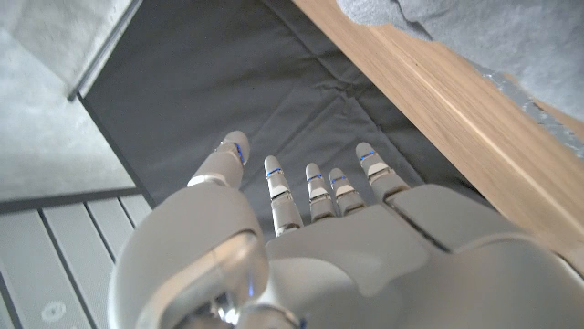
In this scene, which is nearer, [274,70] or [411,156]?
[411,156]

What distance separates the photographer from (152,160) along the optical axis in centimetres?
76.9

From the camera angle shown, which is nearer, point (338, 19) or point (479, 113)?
point (479, 113)

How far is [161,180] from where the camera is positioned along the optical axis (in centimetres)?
76.5

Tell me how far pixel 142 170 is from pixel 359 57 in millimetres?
831

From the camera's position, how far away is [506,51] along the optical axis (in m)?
0.129

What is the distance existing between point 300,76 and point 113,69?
76.2cm

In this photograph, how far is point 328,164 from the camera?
56.3 centimetres

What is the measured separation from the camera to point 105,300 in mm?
1078

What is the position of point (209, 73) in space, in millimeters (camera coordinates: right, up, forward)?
(-253, 285, 657)

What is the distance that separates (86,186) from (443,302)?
72.17 inches

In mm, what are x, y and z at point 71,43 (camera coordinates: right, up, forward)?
(-811, 435, 762)

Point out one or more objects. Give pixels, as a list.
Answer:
- cloth (547,46)

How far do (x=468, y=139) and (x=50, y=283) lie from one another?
65.04 inches

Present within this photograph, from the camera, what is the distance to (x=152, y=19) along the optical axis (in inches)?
28.11

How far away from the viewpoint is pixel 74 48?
0.777m

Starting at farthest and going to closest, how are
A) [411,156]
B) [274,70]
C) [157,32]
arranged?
1. [157,32]
2. [274,70]
3. [411,156]

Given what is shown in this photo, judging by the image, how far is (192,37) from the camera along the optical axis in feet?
2.185
